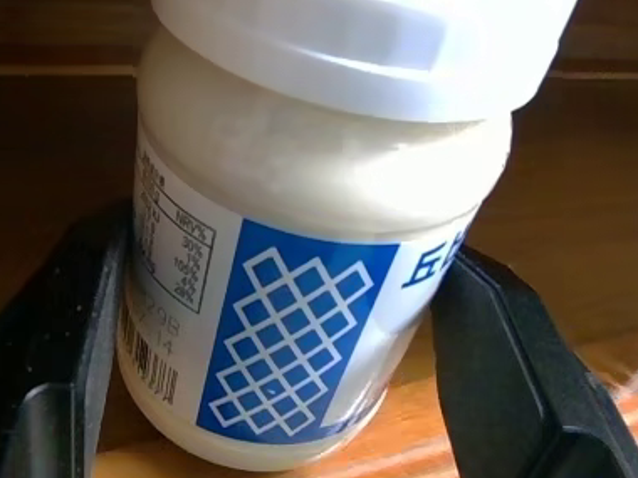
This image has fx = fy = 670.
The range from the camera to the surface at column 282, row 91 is 6.7 cm.
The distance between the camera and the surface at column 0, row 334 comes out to 7.1 cm.
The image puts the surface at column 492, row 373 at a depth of 8.9 cm.
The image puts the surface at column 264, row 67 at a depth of 6.6 cm.
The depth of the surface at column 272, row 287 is 8.3 cm.
